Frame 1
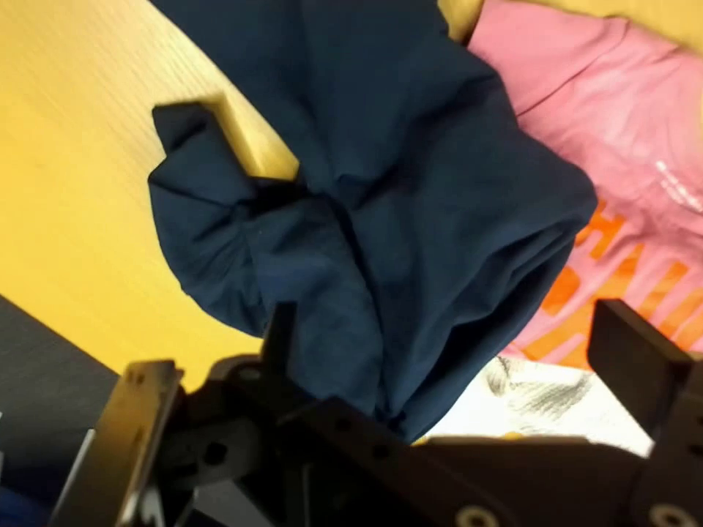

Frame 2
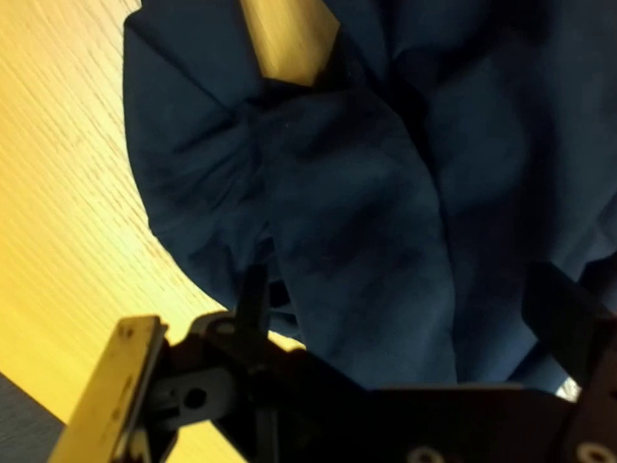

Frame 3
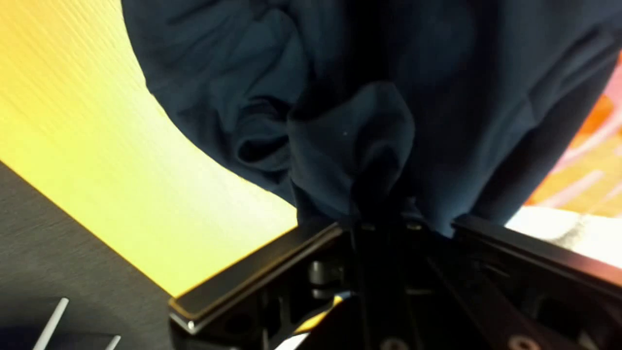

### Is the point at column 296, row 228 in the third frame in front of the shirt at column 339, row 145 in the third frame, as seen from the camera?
Yes.

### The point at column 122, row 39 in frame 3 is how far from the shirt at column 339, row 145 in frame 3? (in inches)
They're about 6.3 in apart.

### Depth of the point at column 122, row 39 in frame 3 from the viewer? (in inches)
About 8.9 in.

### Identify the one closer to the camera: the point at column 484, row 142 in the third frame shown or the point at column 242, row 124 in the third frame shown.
The point at column 484, row 142 in the third frame shown is the nearer one.

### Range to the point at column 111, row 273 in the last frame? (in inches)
The depth is 58.3 in.

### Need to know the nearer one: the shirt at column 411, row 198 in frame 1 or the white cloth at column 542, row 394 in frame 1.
Should be the shirt.

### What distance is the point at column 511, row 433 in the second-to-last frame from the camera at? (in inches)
Maybe 3.3 in.

